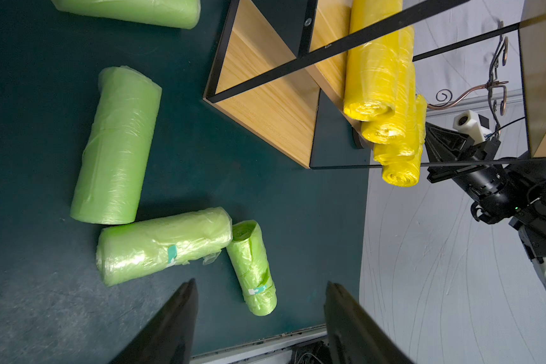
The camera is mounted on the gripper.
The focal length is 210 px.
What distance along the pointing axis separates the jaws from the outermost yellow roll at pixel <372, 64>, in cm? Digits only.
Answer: 17.3
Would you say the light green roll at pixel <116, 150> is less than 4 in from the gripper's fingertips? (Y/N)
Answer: N
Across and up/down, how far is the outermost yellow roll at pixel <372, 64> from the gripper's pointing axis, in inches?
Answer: 4.3 to the right and 3.3 up
